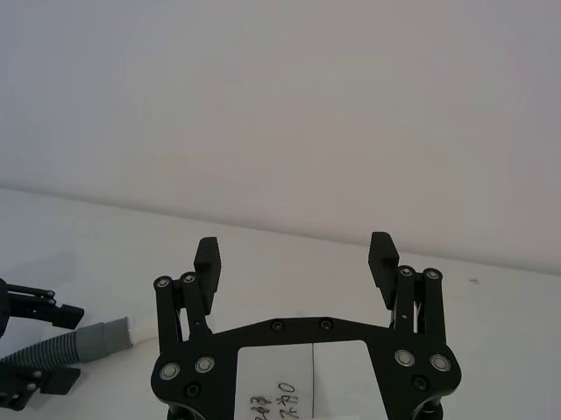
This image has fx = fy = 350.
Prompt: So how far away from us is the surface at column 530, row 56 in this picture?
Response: 12.4 inches

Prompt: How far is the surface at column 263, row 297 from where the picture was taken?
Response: 14.1 inches

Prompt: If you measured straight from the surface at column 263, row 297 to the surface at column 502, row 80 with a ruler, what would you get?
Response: 12.5 inches

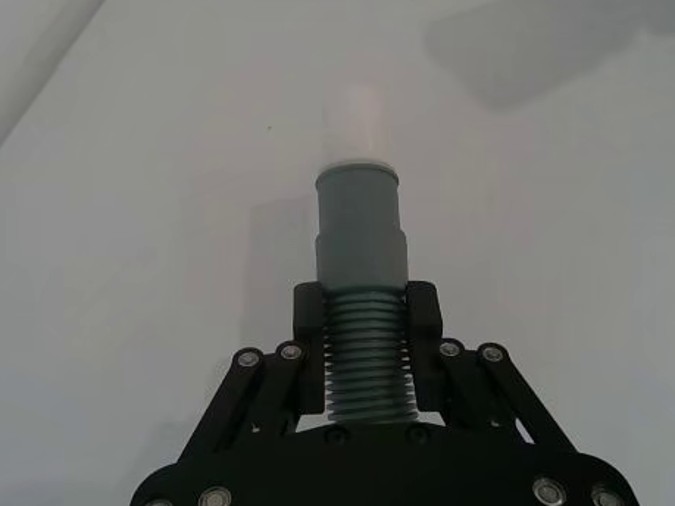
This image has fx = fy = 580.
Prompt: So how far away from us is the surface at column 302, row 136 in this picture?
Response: 9.8 inches

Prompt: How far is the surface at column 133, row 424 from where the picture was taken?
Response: 8.1 inches

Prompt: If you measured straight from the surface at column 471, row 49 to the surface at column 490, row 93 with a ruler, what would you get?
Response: 1.0 inches

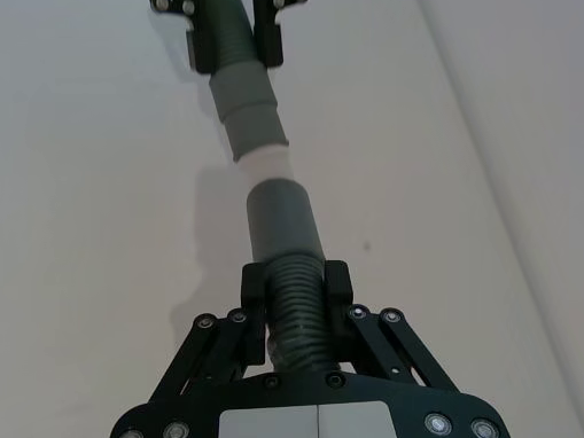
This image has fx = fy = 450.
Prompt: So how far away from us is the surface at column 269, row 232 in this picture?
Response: 6.8 inches

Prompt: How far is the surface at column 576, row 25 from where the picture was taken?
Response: 15.4 inches

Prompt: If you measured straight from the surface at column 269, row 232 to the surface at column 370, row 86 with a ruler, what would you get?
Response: 9.7 inches

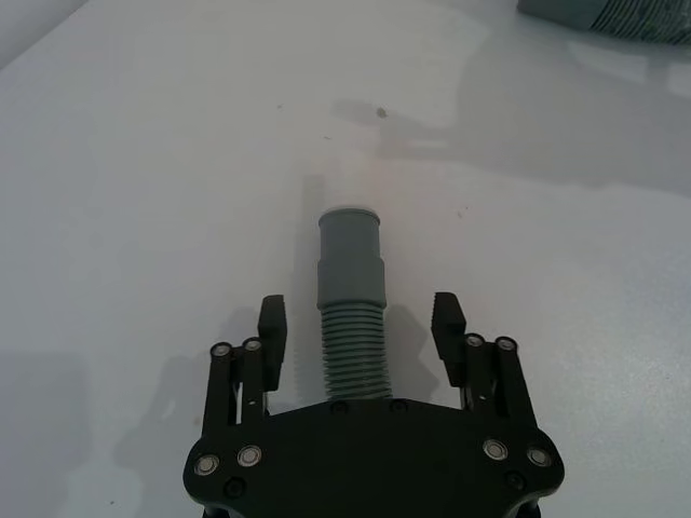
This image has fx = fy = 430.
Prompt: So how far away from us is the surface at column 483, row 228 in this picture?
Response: 7.9 inches

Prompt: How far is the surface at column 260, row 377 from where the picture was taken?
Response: 5.1 inches

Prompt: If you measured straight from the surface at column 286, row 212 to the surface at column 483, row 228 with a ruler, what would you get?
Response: 3.6 inches

